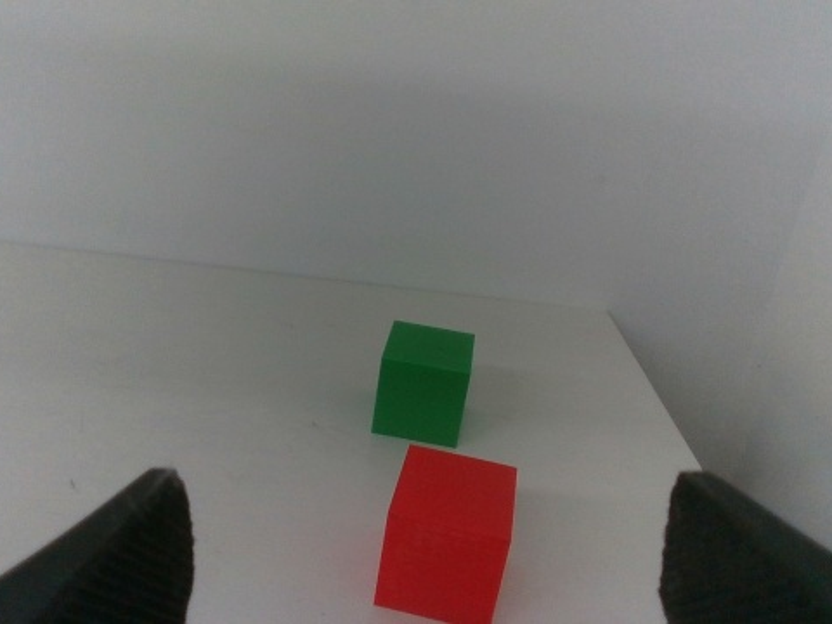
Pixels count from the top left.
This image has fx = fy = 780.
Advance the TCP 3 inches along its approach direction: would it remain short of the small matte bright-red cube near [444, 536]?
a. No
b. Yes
b
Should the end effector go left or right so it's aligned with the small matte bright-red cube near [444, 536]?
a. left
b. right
b
